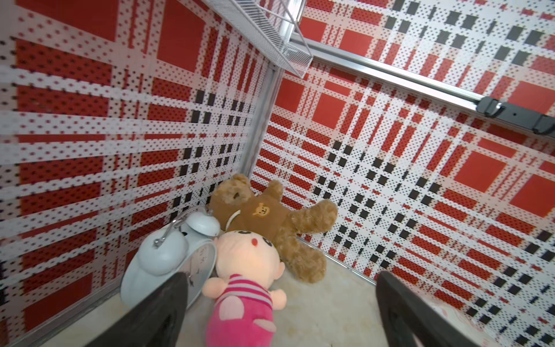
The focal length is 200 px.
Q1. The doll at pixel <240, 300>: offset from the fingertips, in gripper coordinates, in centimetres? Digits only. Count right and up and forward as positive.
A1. -5.2, -16.6, 9.3

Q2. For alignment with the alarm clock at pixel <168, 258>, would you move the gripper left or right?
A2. left

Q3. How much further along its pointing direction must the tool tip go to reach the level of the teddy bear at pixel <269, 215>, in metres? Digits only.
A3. 0.292

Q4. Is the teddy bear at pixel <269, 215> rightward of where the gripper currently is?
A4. no

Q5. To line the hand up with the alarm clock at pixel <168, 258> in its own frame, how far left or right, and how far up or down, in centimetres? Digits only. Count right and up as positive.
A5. -12.3, -8.9

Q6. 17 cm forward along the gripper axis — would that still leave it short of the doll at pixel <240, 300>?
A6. no

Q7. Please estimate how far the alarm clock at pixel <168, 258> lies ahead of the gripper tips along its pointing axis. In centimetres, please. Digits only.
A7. 8.9

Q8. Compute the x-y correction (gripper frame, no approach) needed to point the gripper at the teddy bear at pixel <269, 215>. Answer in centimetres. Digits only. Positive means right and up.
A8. -2.4, -19.7

